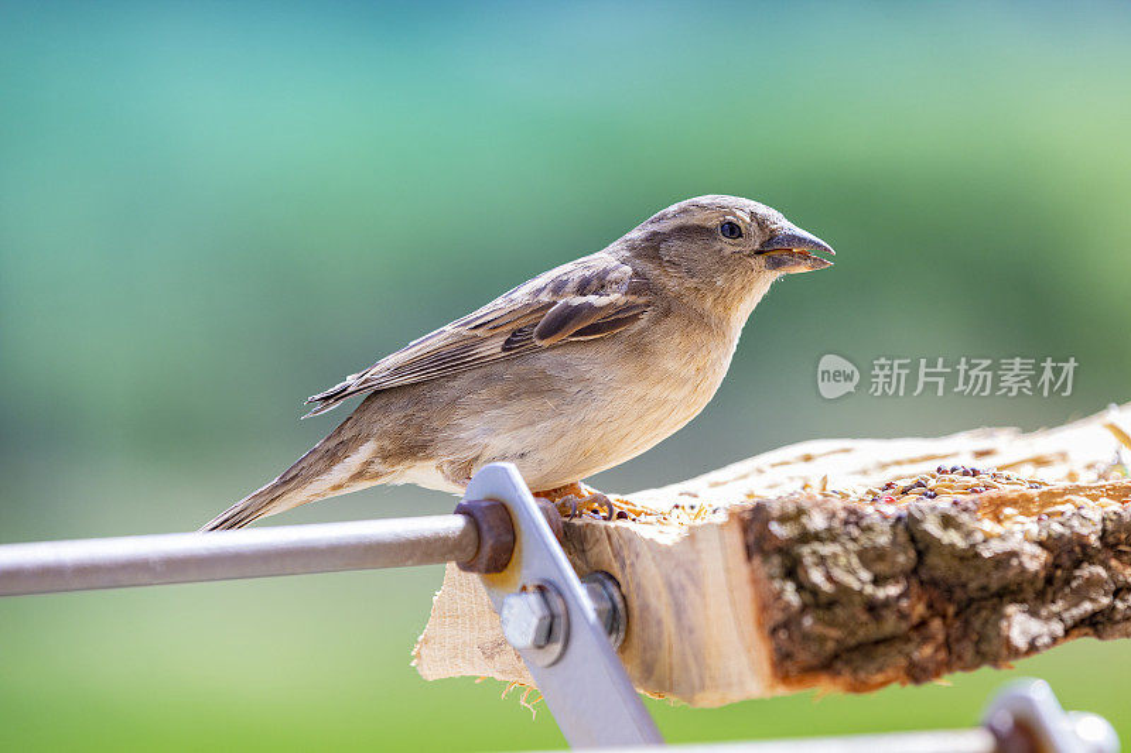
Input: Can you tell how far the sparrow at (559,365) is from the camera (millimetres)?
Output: 364 millimetres
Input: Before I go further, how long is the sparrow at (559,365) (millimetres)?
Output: 140 millimetres
